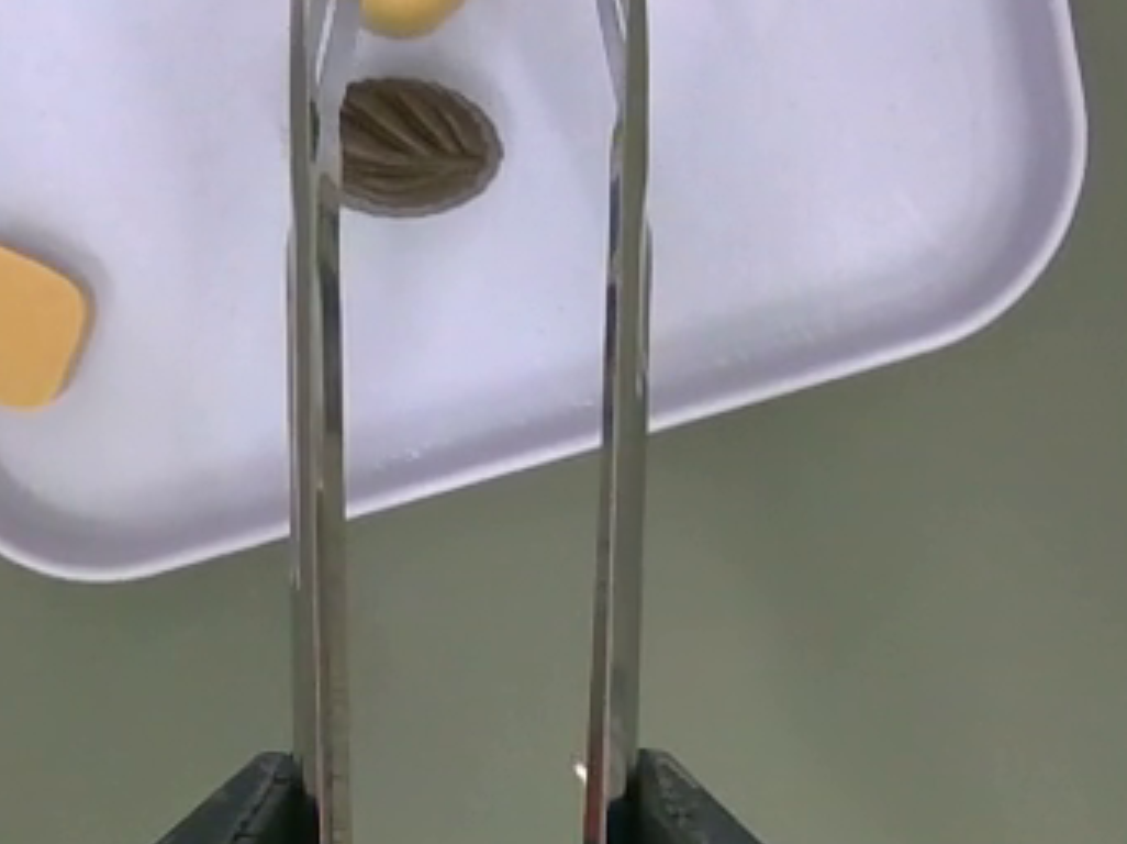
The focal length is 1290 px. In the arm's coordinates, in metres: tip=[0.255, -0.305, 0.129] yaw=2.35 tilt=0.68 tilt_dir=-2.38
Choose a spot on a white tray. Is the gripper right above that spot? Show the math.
White tray: pixel (18, 24)
Where the gripper would land: (462, 607)
Gap right in the picture ≈ -0.080 m
Gap up in the picture ≈ 0.110 m
Picture right, in the arm's axes = (cos(yaw), sin(yaw)) = (cos(2.35), sin(2.35)) = (-0.703, 0.711)
Picture up, in the arm's axes = (-sin(yaw), cos(yaw)) = (-0.711, -0.703)
Move = gap right × picture right + gap up × picture up = -0.080 × (-0.703, 0.711) + 0.110 × (-0.711, -0.703) = (-0.022, -0.134) m
Goal = tip + move = (0.255, -0.305) + (-0.022, -0.134) = (0.233, -0.439) m
Length of the move = √((-0.022)² + (-0.134)²) = 0.136 m
Lined up (within 0.02 m)? 0.136 ≥ 0.02, so no
